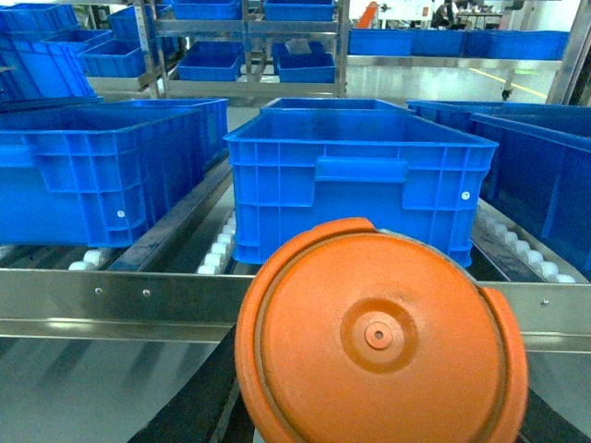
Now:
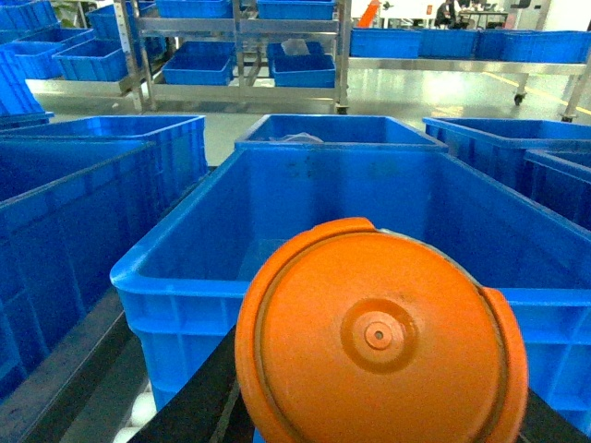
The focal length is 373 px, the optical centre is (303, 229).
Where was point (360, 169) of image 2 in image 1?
[351, 127]
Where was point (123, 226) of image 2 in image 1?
[184, 163]
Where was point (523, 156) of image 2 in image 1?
[469, 117]
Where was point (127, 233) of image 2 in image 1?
[187, 168]
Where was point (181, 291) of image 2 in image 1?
[259, 140]
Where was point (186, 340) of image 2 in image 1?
[259, 170]
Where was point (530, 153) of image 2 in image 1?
[474, 115]
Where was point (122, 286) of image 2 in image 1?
[230, 140]
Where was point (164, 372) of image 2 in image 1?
[245, 192]
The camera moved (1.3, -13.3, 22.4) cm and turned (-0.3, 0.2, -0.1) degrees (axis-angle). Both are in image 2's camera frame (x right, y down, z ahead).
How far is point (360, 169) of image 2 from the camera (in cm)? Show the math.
Match in image 1: (351, 127)
Lens distortion: small
Corrected for the turn = (351, 127) rotated by (0.3, -0.2, 0.1) degrees = (350, 125)
Disparity in y = 125 - 169 = -44 px
Pixels from centre = 125 - 229 = -104 px
Depth = (focal length * move down - pixels from centre * move ahead) / disparity = (373 * (-13.3) - (-104) * 22.4) / (-44) = (-4960.9 - (-2329.6)) / (-44) = -2631.3 / (-44) = 59.8 cm
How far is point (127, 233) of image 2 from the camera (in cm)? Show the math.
Match in image 1: (187, 168)
Lens distortion: small
Corrected for the turn = (187, 168) rotated by (0.3, -0.2, 0.1) degrees = (186, 166)
Disparity in y = 166 - 233 = -67 px
Pixels from centre = 166 - 229 = -63 px
Depth = (focal length * move down - pixels from centre * move ahead) / disparity = (373 * (-13.3) - (-63) * 22.4) / (-67) = (-4960.9 - (-1411.2)) / (-67) = -3549.7 / (-67) = 53.0 cm
